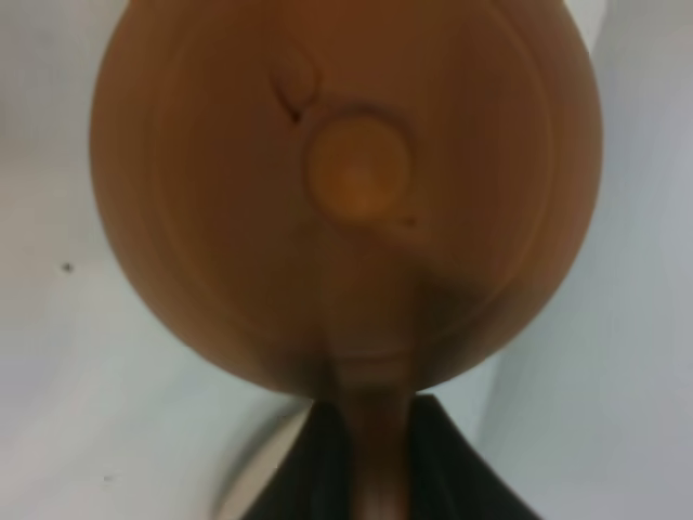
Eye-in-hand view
Tell me the distance from the camera to the surface at column 617, row 252.
=> ~17.4 in.
What distance is the surface at column 120, row 371 from the camera at?
=> ~9.3 in.
Figure out whether the surface at column 86, row 498 or the surface at column 595, row 503 is nearer the camera.
=> The surface at column 86, row 498.
Tell me whether the surface at column 528, row 486 is closer to the camera than the surface at column 54, row 398.
=> No.
